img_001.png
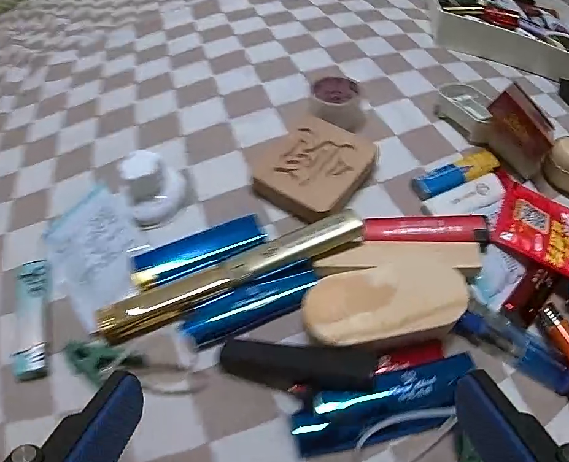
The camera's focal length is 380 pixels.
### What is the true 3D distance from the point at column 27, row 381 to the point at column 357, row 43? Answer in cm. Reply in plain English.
They're about 42.8 centimeters apart.

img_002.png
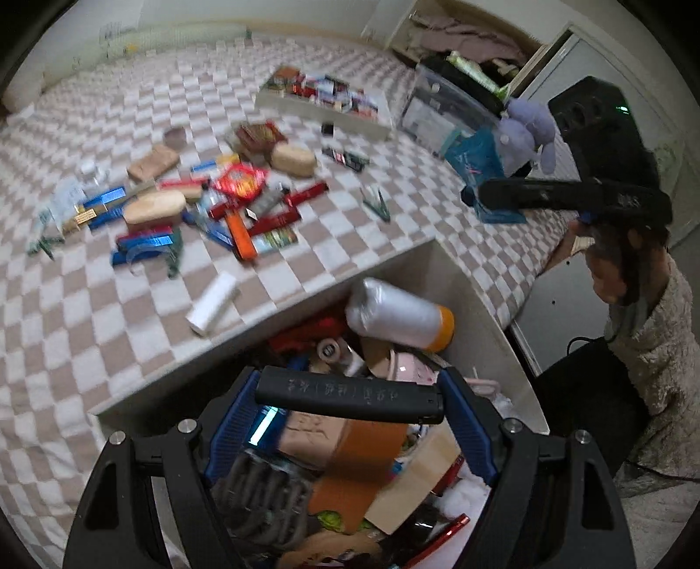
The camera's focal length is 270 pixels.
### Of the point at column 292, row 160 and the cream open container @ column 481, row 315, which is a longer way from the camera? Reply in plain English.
The point at column 292, row 160 is farther.

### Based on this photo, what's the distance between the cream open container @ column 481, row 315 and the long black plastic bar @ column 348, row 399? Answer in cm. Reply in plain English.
It's about 19.6 centimeters.

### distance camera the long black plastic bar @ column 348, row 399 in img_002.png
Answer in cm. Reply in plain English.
Around 10.1 centimeters.

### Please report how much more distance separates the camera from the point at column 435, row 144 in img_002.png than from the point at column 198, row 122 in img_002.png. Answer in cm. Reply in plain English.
22.1 centimeters more distance.

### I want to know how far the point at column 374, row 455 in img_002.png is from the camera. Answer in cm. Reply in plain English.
Somewhere near 17.9 centimeters.

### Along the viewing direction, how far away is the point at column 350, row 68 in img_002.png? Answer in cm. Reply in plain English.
The point at column 350, row 68 in img_002.png sits about 76.5 centimeters away.

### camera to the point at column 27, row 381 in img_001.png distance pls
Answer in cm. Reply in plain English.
About 17.2 centimeters.

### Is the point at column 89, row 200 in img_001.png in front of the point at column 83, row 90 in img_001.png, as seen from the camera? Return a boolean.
True

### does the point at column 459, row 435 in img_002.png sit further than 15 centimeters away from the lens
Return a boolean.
False

